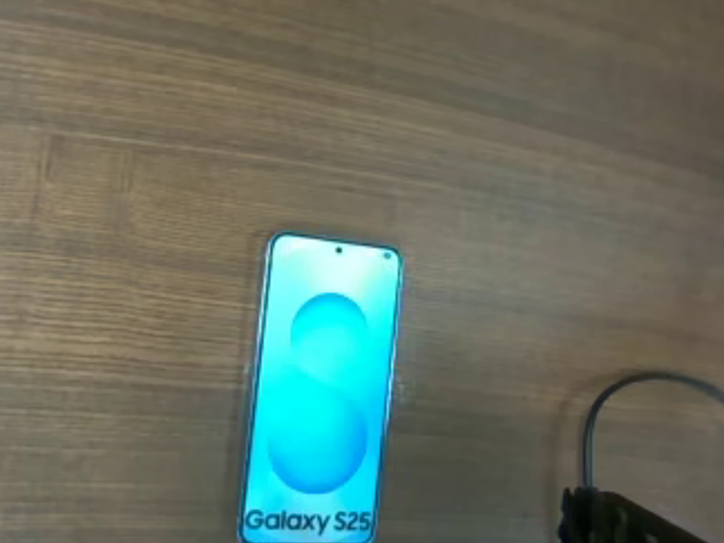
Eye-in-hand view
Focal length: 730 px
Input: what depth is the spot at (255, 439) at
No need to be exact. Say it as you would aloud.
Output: Three hundred thirty-two millimetres
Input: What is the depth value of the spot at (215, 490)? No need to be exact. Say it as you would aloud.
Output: Three hundred twenty-nine millimetres
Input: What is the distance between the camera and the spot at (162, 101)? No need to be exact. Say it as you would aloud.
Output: Three hundred twenty millimetres
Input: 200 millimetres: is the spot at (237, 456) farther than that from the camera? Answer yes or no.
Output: Yes
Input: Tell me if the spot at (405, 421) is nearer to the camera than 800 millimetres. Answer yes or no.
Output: Yes
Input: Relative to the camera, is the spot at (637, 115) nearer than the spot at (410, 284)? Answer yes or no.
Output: No
